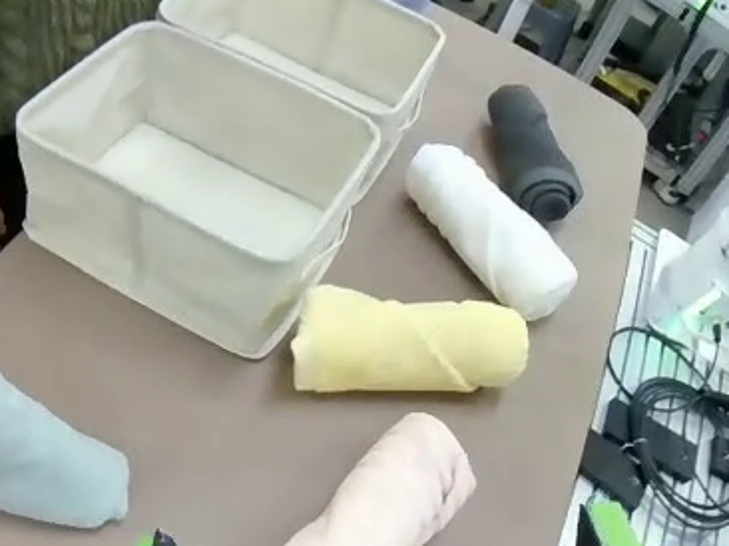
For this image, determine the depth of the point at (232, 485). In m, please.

0.571

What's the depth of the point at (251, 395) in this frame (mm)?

627

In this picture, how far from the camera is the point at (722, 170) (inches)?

103.5

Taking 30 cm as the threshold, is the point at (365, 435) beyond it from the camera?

yep

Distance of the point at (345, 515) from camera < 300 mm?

nope

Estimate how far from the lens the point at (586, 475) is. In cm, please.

85.0

